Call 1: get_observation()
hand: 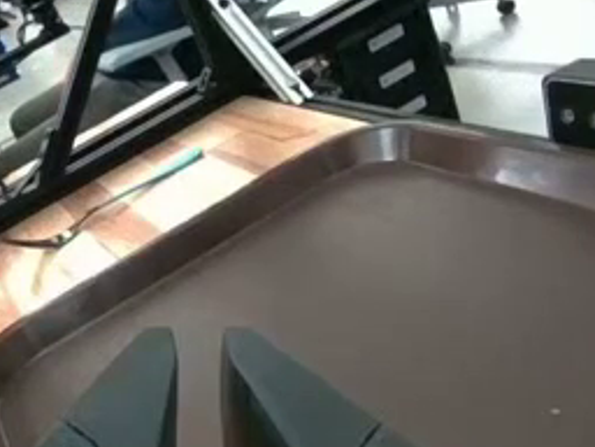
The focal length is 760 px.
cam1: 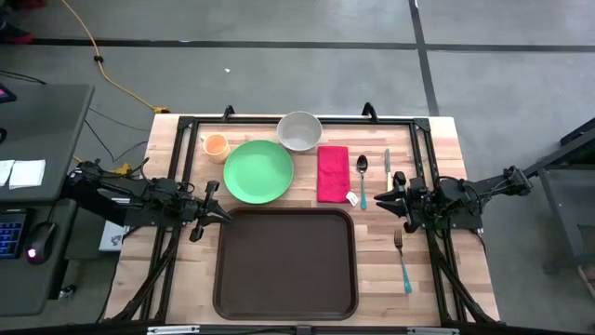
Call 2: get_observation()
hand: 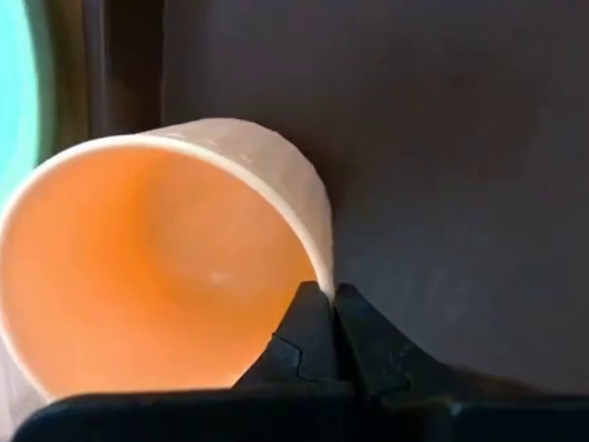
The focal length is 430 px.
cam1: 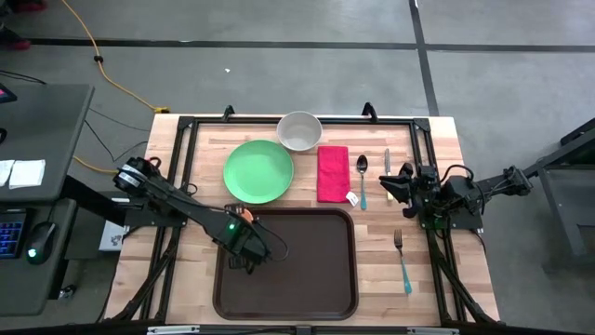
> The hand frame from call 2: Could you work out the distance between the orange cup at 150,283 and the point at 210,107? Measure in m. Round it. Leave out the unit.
0.08
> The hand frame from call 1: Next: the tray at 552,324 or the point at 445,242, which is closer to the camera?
tray at 552,324
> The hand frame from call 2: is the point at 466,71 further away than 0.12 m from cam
yes
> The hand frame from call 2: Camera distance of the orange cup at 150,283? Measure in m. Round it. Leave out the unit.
0.16
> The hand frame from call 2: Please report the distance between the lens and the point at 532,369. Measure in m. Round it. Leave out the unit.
0.19
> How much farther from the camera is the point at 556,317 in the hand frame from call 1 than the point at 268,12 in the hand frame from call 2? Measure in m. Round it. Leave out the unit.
0.19
